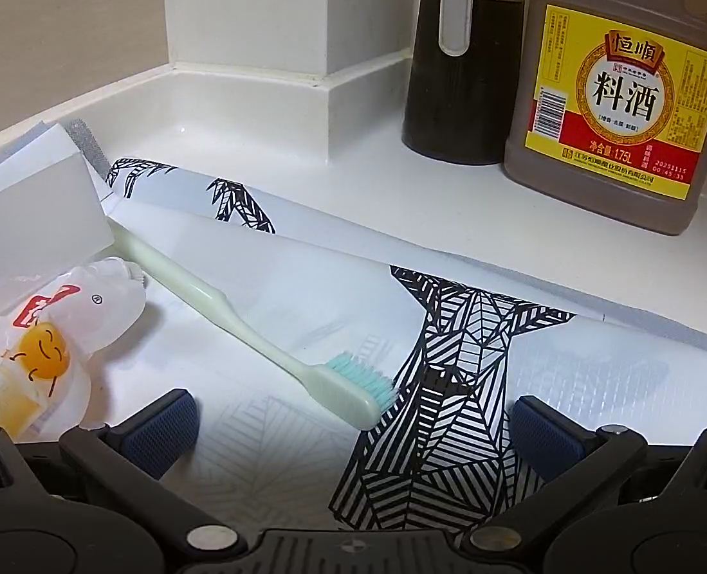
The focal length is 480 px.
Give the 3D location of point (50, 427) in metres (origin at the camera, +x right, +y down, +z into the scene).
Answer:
(-0.094, 0.044, 0.123)

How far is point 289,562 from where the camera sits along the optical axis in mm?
52

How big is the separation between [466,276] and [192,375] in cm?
11.3

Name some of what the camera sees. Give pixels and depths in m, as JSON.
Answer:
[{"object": "pale toothbrush", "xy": [237, 324], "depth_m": 0.176}, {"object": "white printed mat", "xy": [488, 344], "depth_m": 0.161}, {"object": "translucent plastic box", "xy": [32, 222], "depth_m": 0.152}, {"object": "crumpled snack wrapper", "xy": [6, 363], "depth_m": 0.125}, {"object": "dark sauce jug", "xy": [462, 43], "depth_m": 0.258}, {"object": "big cooking wine bottle", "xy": [624, 69], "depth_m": 0.223}]

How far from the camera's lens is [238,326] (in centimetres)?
17.5

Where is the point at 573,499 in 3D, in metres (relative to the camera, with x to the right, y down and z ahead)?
(0.035, 0.034, 0.065)

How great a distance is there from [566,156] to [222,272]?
0.22 metres

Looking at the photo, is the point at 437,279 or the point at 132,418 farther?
the point at 437,279

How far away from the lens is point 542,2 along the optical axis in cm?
23.4

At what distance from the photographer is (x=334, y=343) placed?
169 mm

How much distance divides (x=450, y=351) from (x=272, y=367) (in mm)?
61

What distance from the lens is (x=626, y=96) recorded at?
0.23m

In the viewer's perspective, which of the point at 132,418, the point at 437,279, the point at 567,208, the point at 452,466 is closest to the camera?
the point at 132,418

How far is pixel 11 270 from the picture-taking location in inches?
5.83

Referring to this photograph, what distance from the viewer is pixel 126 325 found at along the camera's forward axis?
6.39 inches

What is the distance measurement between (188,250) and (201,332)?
0.182 feet

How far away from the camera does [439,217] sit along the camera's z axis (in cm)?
27.3

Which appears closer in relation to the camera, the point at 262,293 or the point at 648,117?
the point at 262,293
